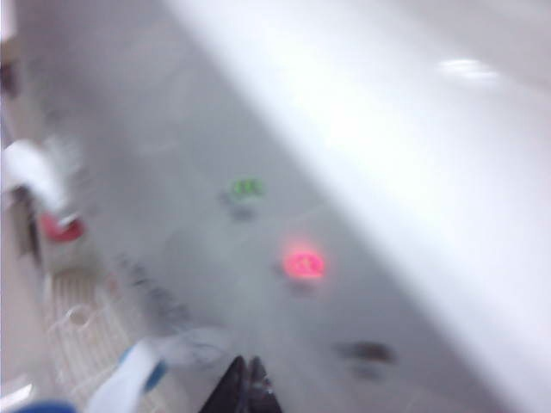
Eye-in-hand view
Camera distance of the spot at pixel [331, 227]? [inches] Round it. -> 3 inches.
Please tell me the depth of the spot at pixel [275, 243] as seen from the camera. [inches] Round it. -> Depth: 4 inches.
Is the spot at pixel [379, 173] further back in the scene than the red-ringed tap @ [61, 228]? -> nope
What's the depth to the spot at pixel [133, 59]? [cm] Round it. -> Close to 12 centimeters.
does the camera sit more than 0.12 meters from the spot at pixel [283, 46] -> nope
